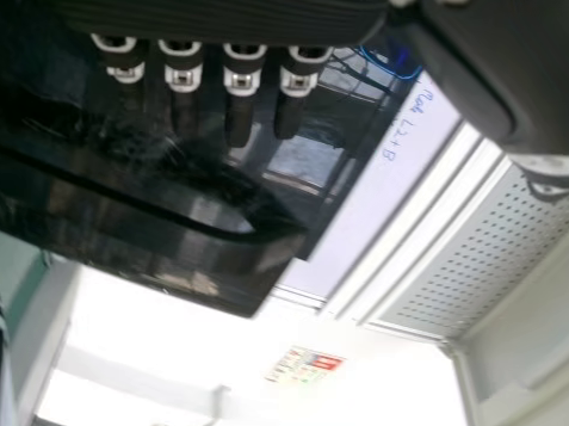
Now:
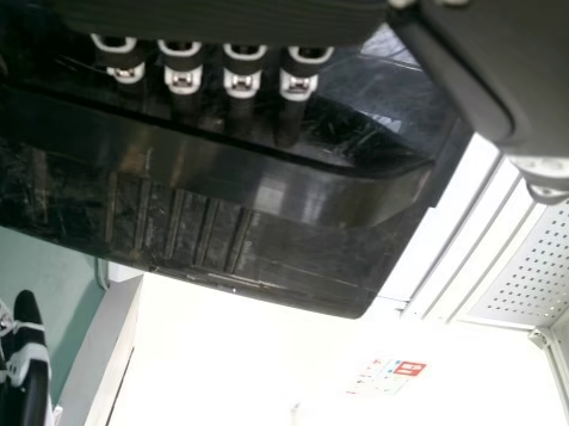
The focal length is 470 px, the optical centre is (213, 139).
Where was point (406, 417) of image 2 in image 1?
[320, 407]
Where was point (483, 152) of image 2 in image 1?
[402, 176]
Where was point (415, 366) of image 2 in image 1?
[332, 361]
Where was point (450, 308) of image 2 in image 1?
[363, 311]
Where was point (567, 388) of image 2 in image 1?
[469, 395]
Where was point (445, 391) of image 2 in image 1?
[358, 387]
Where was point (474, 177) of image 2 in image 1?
[392, 197]
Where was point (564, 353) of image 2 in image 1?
[470, 364]
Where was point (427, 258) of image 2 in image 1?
[344, 264]
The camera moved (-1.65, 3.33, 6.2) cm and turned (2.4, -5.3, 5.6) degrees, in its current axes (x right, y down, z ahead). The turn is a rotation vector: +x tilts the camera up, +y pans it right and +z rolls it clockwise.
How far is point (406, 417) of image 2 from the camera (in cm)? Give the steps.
Same point in image 1: (320, 407)
Lens distortion: too large to triangulate
Depth ≈ 85.2 cm
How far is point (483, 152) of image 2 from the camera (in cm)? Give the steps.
Same point in image 1: (402, 176)
Lens distortion: too large to triangulate
Depth ≈ 54.6 cm
